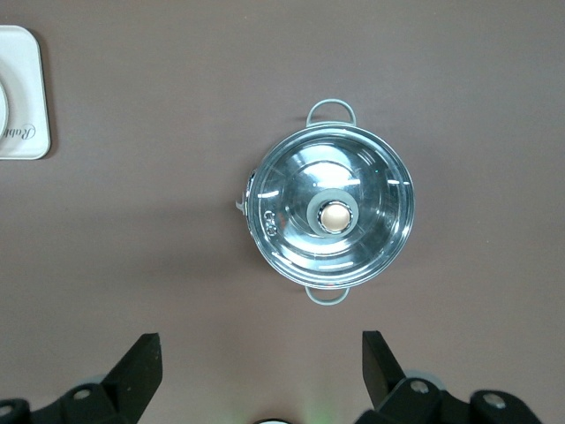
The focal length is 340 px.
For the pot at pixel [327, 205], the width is 243 mm.
